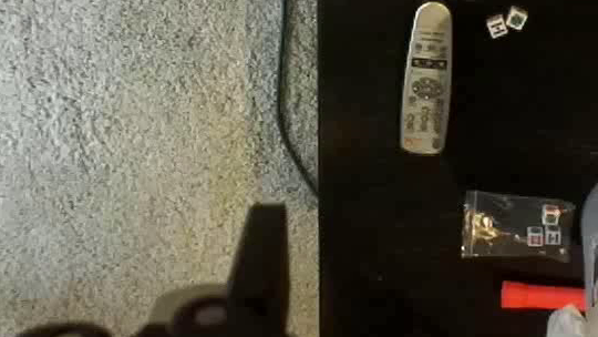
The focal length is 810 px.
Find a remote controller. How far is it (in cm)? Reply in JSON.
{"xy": [432, 33], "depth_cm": 78.7}
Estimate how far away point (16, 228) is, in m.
1.492
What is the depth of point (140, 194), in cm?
142.8
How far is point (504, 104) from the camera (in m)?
0.836
